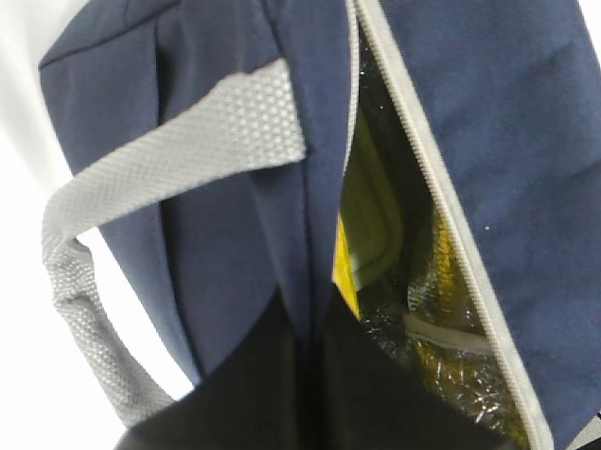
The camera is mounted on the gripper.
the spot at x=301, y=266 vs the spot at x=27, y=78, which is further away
the spot at x=27, y=78
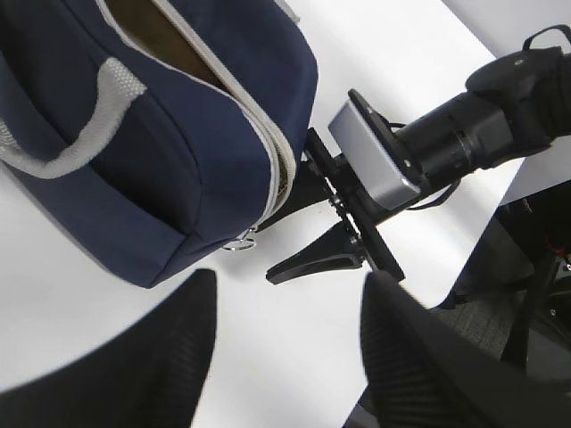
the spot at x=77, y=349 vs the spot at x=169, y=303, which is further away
the spot at x=77, y=349
